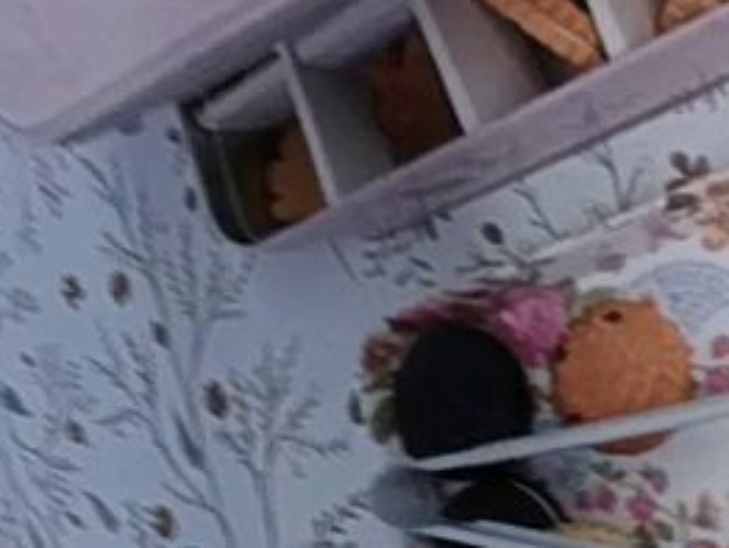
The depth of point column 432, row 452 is 284 millimetres.
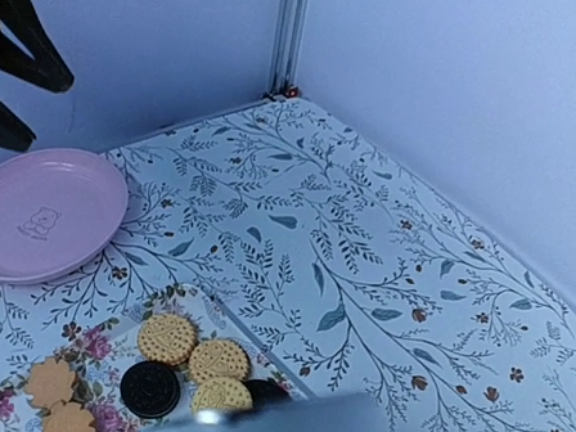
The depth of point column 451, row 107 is 515 millimetres.
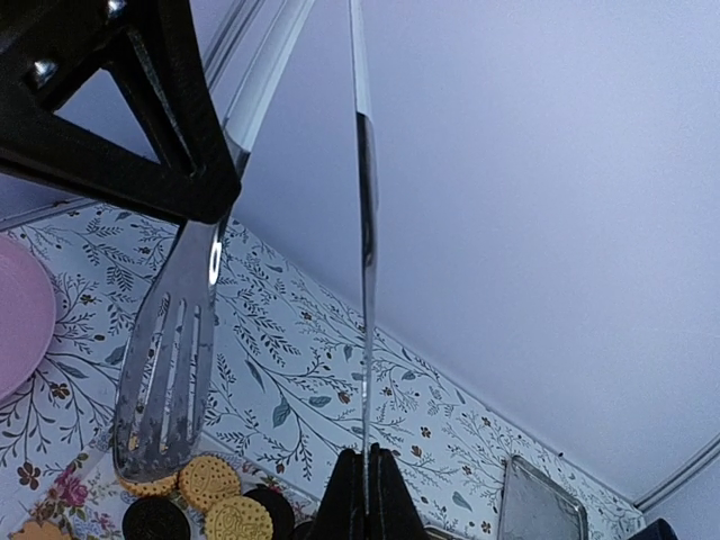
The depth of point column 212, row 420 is 294 millimetres.
